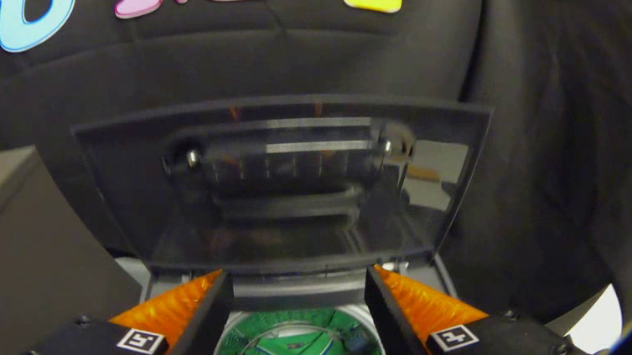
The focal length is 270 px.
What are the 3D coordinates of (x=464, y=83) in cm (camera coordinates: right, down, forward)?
(45.1, -31.6, 69.1)

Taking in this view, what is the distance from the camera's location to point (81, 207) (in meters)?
0.646

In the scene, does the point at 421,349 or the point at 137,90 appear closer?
the point at 421,349

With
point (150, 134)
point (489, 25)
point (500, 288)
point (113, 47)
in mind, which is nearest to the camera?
point (150, 134)

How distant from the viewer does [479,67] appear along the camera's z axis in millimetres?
617

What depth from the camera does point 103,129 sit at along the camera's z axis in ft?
0.540

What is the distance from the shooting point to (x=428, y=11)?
52.6cm

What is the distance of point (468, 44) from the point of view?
607 mm

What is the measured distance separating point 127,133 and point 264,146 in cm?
11.1

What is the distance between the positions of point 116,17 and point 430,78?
801 millimetres

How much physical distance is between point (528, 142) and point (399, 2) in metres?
0.521

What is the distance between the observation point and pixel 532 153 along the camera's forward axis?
55.6cm

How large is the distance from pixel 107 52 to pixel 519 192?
1.114 metres

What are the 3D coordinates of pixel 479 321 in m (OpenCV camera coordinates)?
(0.061, 0.062, 0.074)

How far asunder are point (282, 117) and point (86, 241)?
0.816ft

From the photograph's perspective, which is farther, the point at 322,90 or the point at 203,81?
the point at 322,90

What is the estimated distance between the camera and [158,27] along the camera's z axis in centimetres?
42.0

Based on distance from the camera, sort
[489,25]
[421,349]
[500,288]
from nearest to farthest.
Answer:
[421,349]
[489,25]
[500,288]

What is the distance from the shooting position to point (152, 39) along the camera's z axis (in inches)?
17.17

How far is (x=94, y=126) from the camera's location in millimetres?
161

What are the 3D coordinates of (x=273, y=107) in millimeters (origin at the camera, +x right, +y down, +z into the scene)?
(-29, -56, 183)

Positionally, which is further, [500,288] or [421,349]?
[500,288]

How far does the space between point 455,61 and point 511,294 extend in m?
0.860
